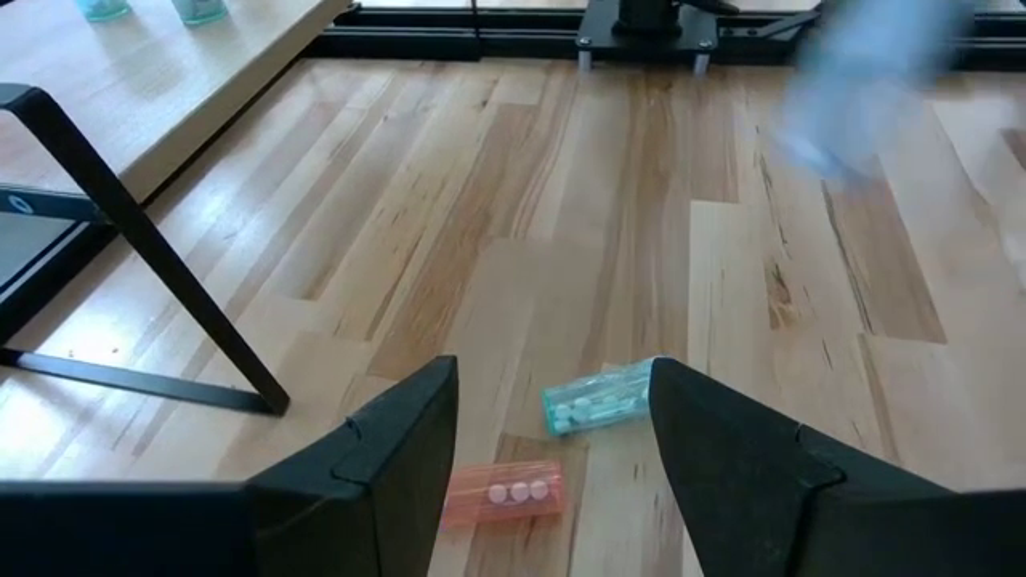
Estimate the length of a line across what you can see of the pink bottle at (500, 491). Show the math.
Real span ≈ 2.2 cm
Endpoints: (497, 465), (504, 517)
Span in pixels = √((504 - 497)² + (517 - 465)²) = 52 px
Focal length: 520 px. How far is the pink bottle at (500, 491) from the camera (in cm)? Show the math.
Distance from the camera = focal length · real span / span in pixels = 520 · 2.2 / 52 = 22.0 cm
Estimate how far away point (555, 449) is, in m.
0.247
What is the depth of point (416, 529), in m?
0.074
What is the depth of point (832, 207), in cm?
34.0
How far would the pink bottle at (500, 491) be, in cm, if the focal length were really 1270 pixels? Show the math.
Distance from the camera = focal length · real span / span in pixels = 1270 · 2.2 / 52 = 53.7 cm
